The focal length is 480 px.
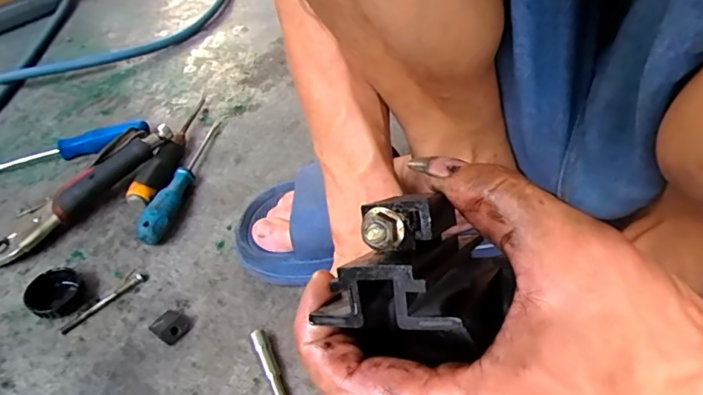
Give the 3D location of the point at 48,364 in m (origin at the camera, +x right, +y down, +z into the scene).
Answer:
(-0.243, 0.134, 0.377)

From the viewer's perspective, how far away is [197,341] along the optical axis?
0.391 m

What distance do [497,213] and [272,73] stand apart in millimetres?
580

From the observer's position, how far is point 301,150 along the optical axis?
56.2 cm

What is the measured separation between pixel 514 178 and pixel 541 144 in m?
0.194

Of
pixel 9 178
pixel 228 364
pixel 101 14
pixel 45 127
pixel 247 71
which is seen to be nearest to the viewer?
pixel 228 364

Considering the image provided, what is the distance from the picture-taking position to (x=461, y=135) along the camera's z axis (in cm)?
34.1

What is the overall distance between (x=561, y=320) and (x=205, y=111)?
558 millimetres

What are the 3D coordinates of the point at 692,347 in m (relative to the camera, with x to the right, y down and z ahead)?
(0.098, 0.043, 0.138)

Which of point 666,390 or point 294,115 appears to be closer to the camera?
point 666,390

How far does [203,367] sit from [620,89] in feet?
1.113

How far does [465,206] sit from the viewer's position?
0.162 metres

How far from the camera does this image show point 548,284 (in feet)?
0.471

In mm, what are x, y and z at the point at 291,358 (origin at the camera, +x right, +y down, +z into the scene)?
(-48, 128, 378)

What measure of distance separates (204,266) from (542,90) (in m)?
0.324

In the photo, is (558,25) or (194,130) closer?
(558,25)

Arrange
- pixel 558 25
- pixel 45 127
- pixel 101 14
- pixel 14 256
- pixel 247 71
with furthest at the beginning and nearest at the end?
1. pixel 101 14
2. pixel 247 71
3. pixel 45 127
4. pixel 14 256
5. pixel 558 25

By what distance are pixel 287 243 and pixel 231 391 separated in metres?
0.130

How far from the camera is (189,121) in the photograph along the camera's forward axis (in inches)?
23.25

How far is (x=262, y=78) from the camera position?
67.5 centimetres

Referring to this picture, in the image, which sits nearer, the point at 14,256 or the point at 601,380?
the point at 601,380

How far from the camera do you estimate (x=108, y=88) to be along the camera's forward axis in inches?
26.46

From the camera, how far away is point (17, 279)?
0.439 metres
